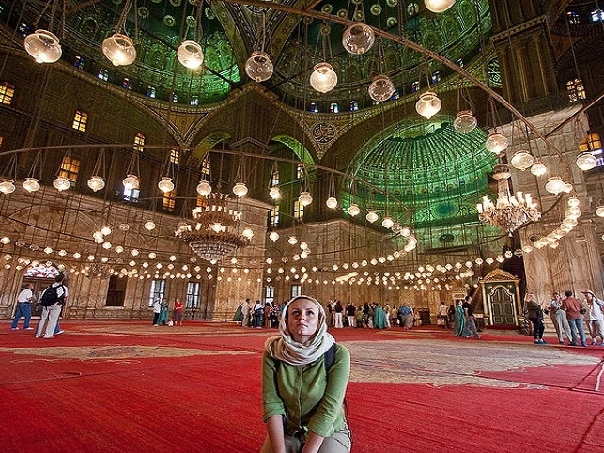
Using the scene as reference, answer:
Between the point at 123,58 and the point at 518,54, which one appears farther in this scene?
the point at 518,54

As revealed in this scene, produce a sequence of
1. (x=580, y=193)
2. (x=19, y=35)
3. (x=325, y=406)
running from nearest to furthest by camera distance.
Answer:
(x=325, y=406) < (x=580, y=193) < (x=19, y=35)

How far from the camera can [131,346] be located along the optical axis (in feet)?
17.1

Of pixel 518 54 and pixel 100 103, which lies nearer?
pixel 518 54

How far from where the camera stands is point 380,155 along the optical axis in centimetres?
2011

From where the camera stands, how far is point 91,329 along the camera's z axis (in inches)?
347

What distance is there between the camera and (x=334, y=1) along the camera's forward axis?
16.0 meters

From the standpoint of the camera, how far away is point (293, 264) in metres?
18.4

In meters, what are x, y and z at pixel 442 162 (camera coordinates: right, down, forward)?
(8.48, -3.88, 20.69)

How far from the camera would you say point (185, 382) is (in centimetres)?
273

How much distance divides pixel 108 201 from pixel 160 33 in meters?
8.60

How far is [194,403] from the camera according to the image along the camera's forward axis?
2.09m

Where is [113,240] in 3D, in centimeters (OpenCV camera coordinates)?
(-852, 61, 1556)

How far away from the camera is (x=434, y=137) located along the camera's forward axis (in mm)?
19914

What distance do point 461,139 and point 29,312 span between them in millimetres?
20380

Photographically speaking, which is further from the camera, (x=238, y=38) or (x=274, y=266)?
(x=274, y=266)

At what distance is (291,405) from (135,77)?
19429 mm

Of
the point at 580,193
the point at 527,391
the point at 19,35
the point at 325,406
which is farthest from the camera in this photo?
the point at 19,35

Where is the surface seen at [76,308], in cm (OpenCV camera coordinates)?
(-943, 343, 1446)

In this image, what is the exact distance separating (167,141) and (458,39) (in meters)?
14.5

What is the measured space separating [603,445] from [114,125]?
62.8 ft

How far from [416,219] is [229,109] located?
43.4ft

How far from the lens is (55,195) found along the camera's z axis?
14.4 m
